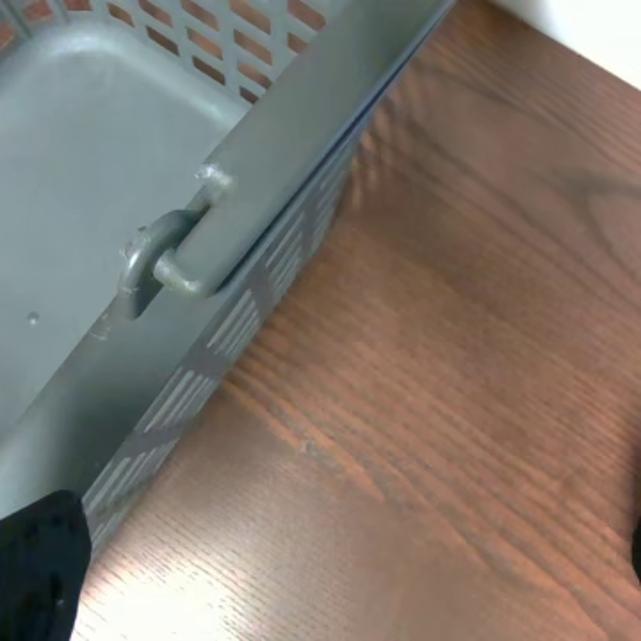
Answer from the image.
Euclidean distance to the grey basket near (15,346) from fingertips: 33.8 centimeters.
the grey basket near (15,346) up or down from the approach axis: Down.
